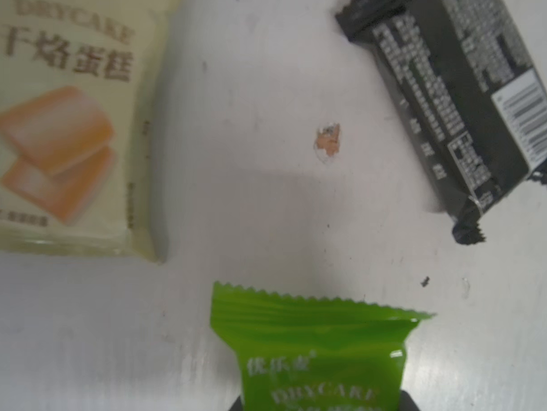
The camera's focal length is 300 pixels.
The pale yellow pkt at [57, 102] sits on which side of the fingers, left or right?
Left

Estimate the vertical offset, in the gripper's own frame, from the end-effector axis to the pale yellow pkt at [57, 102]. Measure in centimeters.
Up by 7.7 centimeters

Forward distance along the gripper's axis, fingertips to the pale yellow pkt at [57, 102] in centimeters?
~2.3 centimeters

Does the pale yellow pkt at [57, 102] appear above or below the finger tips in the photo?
Above

